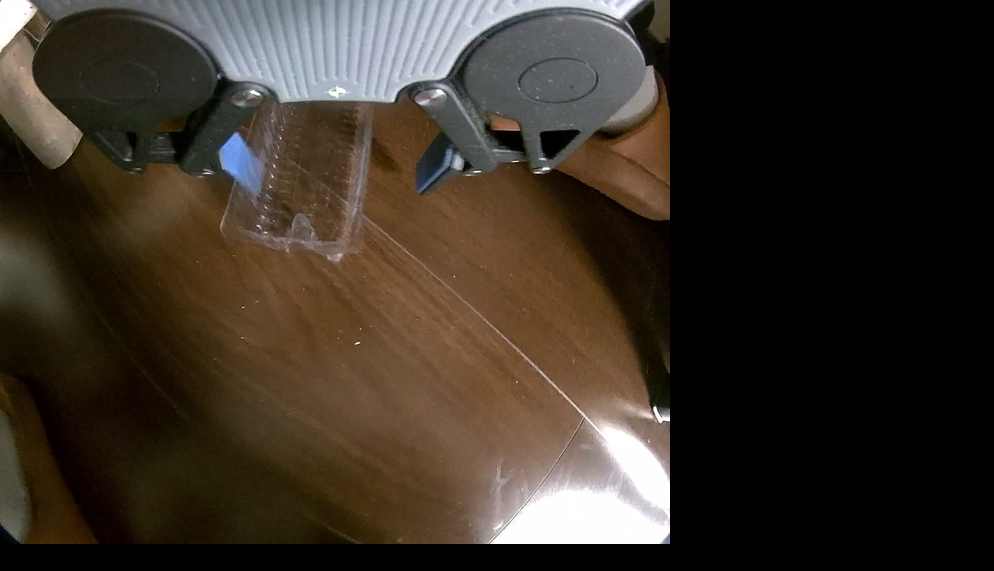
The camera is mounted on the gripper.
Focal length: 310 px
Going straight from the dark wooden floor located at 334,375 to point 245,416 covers 49 millimeters.
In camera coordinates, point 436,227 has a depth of 159 millimeters.
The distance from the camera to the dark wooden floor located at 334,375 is 142 millimeters.
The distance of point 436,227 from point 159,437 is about 189 millimeters.
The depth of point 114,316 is 143 millimeters.
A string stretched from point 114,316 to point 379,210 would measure 160 millimeters.
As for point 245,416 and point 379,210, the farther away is point 379,210.
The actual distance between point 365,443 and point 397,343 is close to 52 millimeters.
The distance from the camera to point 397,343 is 146 millimeters.
